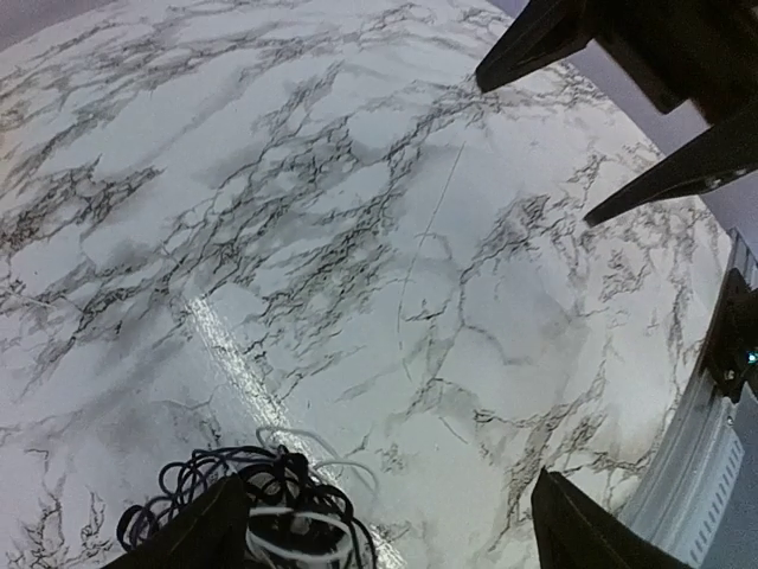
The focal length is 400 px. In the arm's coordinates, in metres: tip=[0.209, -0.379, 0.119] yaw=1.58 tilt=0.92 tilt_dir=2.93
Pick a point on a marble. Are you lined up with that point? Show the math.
Marble: pixel (275, 216)
Spot straight below the gripper: (334, 488)
Gap right in the picture ≈ -0.044 m
Gap up in the picture ≈ 0.159 m
Picture right, in the arm's axes = (cos(yaw), sin(yaw)) = (cos(1.58), sin(1.58)) = (-0.009, 1.000)
Picture up, in the arm's axes = (-sin(yaw), cos(yaw)) = (-1.000, -0.009)
Move = gap right × picture right + gap up × picture up = -0.044 × (-0.009, 1.000) + 0.159 × (-1.000, -0.009) = (-0.159, -0.045) m
Target = tip + move = (0.209, -0.379) + (-0.159, -0.045) = (0.050, -0.424) m
Distance to move = √((-0.159)² + (-0.045)²) = 0.165 m
Lined up (within 0.02 m)? 0.165 ≥ 0.02, so no
